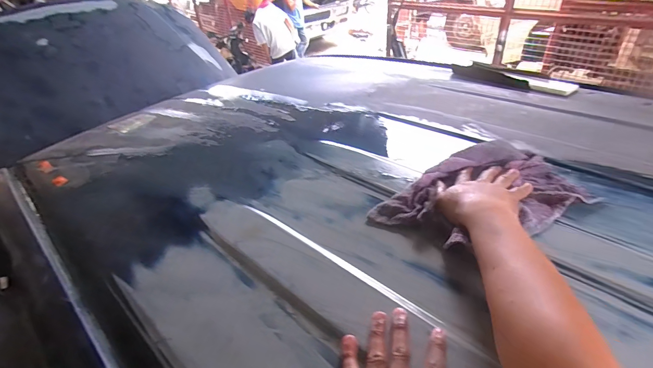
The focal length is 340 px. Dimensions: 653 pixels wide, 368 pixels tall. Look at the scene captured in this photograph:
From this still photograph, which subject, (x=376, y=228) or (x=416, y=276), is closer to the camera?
(x=416, y=276)

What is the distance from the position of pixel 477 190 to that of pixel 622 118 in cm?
49.3

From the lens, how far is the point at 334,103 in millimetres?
874

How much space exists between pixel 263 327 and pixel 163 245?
227 mm

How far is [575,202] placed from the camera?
477 mm

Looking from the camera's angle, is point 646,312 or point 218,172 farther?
point 218,172

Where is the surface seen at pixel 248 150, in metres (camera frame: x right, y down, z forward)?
(-0.163, -0.069, 0.710)

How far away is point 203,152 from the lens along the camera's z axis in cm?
73.3

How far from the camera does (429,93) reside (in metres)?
0.89

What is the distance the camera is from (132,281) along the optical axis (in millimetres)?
472

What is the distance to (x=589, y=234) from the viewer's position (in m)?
0.43

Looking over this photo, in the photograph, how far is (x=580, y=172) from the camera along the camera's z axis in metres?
0.55

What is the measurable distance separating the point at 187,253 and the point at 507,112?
693mm

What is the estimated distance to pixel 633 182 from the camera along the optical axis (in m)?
0.51

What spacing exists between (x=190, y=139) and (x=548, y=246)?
2.390ft

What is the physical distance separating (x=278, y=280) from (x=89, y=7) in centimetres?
249.8

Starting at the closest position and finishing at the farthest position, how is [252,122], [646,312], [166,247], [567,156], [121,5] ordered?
[646,312] < [166,247] < [567,156] < [252,122] < [121,5]

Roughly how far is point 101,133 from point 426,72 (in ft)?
3.53

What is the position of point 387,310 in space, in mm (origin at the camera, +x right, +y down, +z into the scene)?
(66, 137, 367)

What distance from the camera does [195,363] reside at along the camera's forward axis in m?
0.36

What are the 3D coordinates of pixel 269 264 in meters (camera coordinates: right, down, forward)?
(-0.075, 0.105, 0.443)

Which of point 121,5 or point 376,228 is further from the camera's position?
point 121,5

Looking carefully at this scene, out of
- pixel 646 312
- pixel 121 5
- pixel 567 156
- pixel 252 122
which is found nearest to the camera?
pixel 646 312
